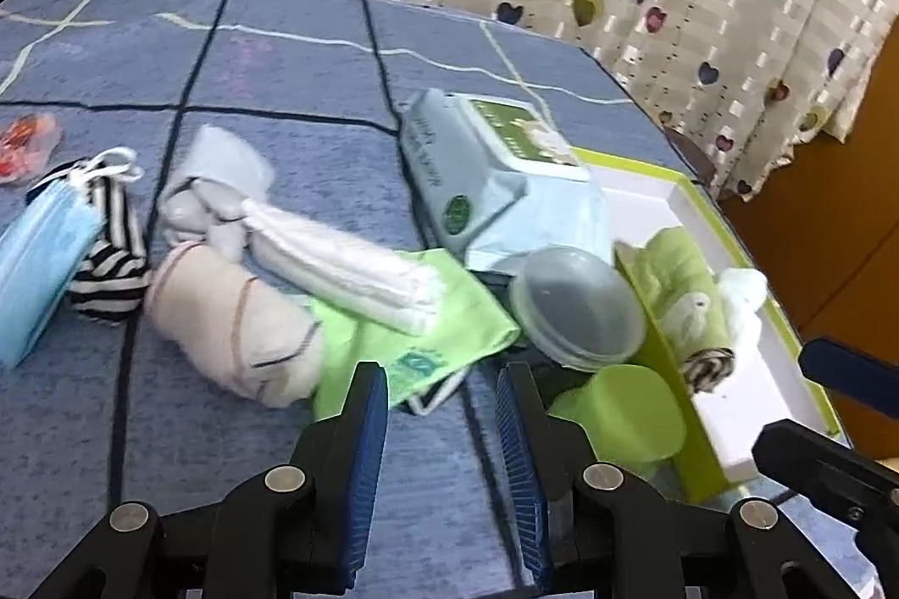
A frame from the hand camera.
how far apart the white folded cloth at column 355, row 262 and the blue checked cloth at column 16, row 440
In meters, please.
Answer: 0.175 m
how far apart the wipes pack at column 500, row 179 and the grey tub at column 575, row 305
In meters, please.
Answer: 0.085 m
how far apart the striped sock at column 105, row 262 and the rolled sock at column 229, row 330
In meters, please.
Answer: 0.084 m
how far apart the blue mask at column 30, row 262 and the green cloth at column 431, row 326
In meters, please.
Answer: 0.186 m
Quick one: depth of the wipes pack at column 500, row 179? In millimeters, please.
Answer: 287 mm
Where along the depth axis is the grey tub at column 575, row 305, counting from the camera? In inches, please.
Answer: 9.6 in
